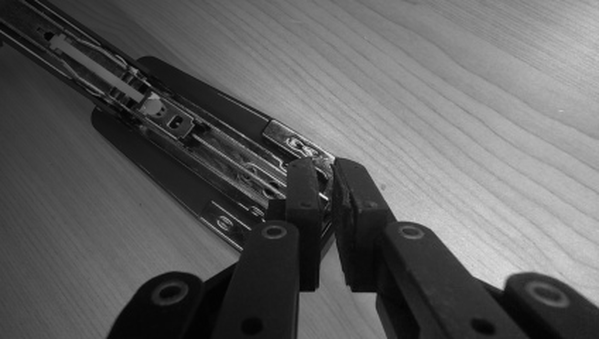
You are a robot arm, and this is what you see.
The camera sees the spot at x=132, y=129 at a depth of 138 millimeters.
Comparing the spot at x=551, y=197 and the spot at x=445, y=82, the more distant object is the spot at x=445, y=82.
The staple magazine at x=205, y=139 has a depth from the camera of 127 millimeters.
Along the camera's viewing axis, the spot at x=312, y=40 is 164 millimeters out.
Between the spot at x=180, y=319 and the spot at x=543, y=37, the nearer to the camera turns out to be the spot at x=180, y=319.
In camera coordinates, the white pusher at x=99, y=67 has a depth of 123 millimeters.
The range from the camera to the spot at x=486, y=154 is 136 millimeters.
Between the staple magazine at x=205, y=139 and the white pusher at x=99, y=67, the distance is 51 millimeters.
